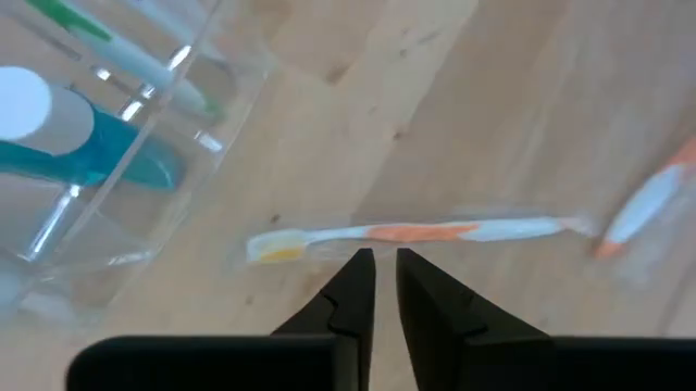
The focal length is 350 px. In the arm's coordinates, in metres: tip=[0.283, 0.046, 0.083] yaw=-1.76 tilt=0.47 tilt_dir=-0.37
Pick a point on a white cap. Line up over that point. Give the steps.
White cap: at (47, 114)
Spot straight below the gripper: (356, 251)
Offset right in the picture ~ -0.103 m
Offset up in the picture ~ 0.044 m
Picture right, in the arm's axes = (cos(yaw), sin(yaw)) = (cos(-1.76), sin(-1.76)) = (-0.188, -0.982)
Picture up, in the arm's axes = (-sin(yaw), cos(yaw)) = (0.982, -0.188)
Move = offset right * picture right + offset up * picture up = -0.103 * (-0.188, -0.982) + 0.044 * (0.982, -0.188) = (0.063, 0.093) m
New position = tip + move = (0.283, 0.046) + (0.063, 0.093) = (0.346, 0.139) m
Length of the move = sqrt(0.063**2 + 0.093**2) = 0.112 m
Already lined up (within 0.02 m)? 0.112 >= 0.02, so no
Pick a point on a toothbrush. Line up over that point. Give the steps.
Toothbrush: at (658, 190)
Spot straight below the gripper: (356, 251)
Offset right in the picture ~ 0.175 m
Offset up in the picture ~ 0.032 m
Picture right, in the arm's axes = (cos(yaw), sin(yaw)) = (cos(-1.76), sin(-1.76)) = (-0.188, -0.982)
Picture up, in the arm's axes = (-sin(yaw), cos(yaw)) = (0.982, -0.188)
Move = offset right * picture right + offset up * picture up = 0.175 * (-0.188, -0.982) + 0.032 * (0.982, -0.188) = (-0.001, -0.178) m
New position = tip + move = (0.283, 0.046) + (-0.001, -0.178) = (0.282, -0.132) m
Length of the move = sqrt((-0.001)**2 + (-0.178)**2) = 0.178 m
Already lined up (within 0.02 m)? 0.178 >= 0.02, so no
